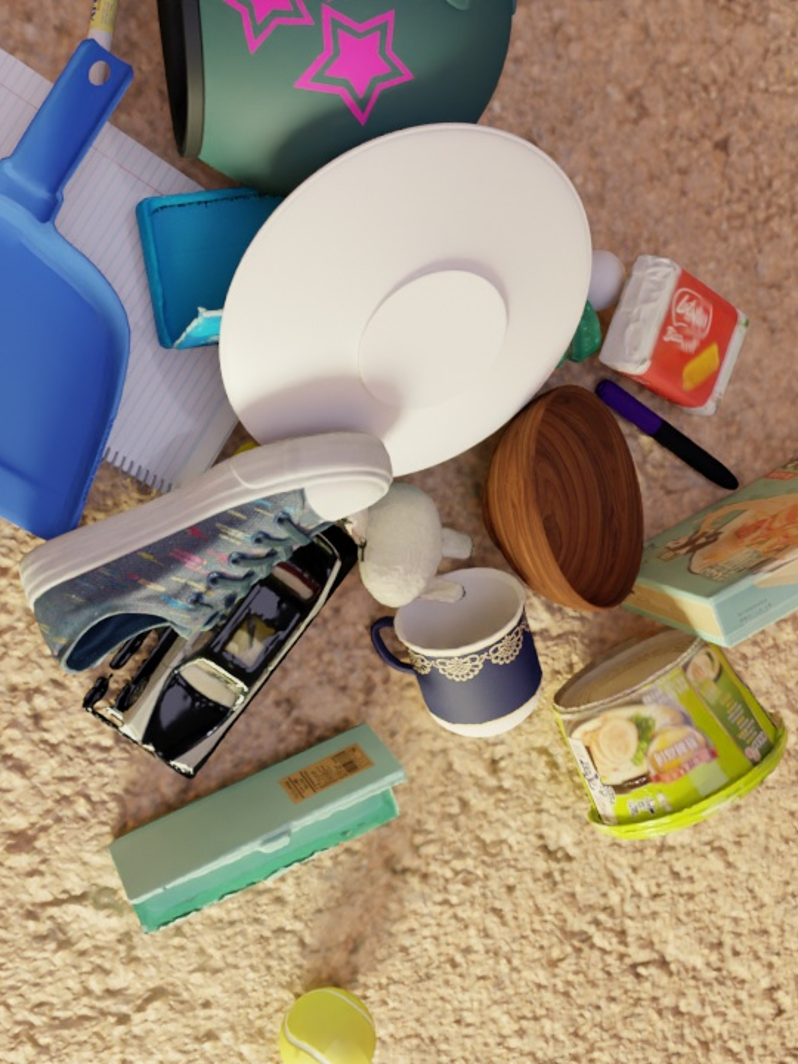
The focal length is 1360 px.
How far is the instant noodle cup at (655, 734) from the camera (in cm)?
91.4
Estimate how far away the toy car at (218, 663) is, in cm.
84.5
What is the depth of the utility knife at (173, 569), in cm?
84.7
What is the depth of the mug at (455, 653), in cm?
89.3
